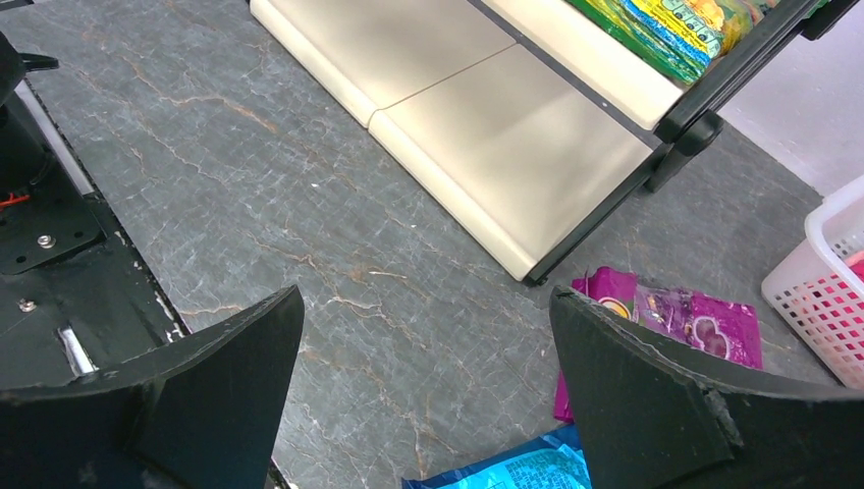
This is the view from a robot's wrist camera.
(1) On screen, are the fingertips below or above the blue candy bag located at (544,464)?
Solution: Above.
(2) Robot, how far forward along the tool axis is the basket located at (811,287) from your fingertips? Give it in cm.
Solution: 14.6 centimeters.
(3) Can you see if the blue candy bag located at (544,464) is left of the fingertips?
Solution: Nope.
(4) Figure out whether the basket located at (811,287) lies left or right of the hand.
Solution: Right.
